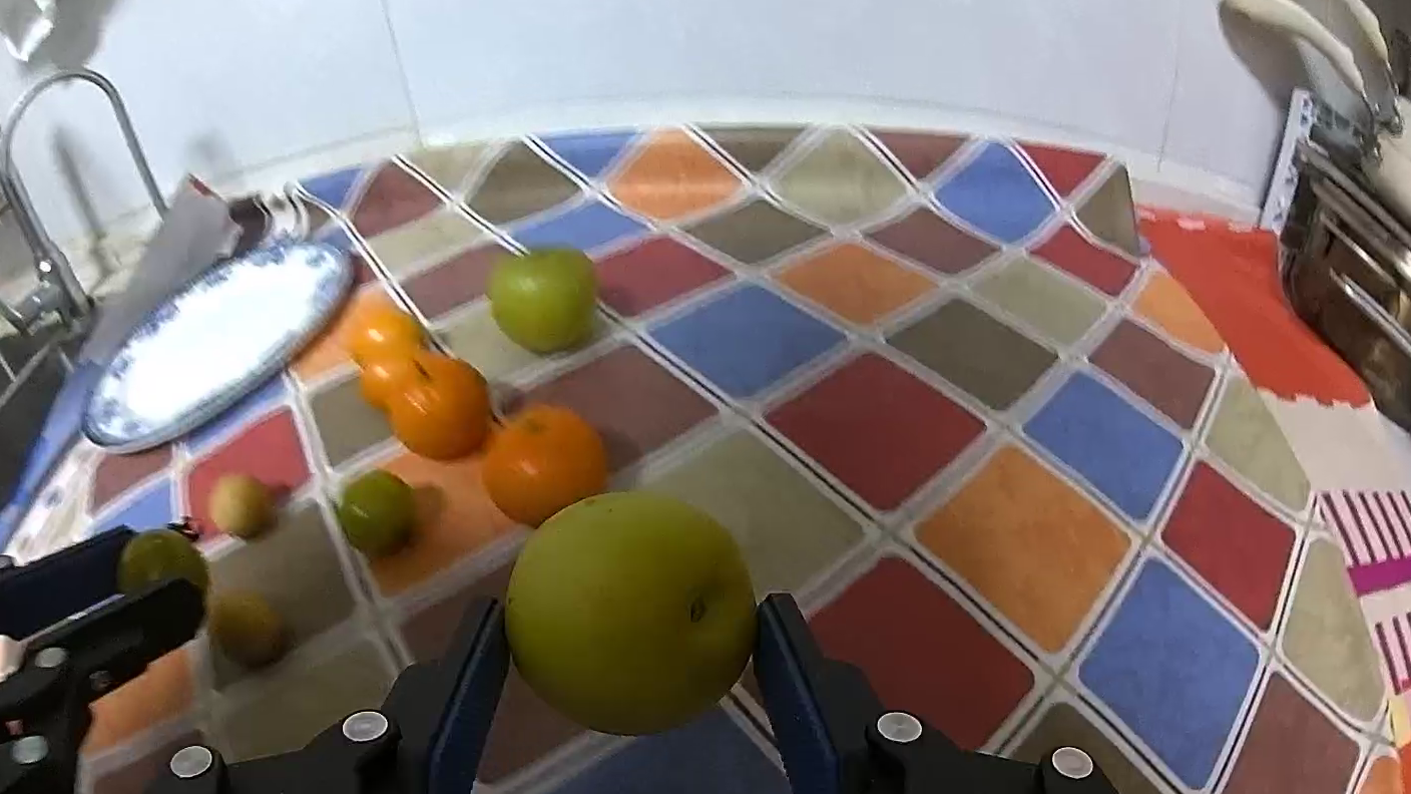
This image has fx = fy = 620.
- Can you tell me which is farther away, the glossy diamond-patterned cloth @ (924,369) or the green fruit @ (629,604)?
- The glossy diamond-patterned cloth.
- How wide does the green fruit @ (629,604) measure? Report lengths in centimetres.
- 4.7 centimetres.
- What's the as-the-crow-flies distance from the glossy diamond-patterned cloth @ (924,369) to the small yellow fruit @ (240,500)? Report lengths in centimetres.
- 29.0 centimetres.
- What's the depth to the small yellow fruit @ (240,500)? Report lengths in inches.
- 8.3 inches.
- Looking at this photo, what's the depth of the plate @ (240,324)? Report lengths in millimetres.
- 348 millimetres.
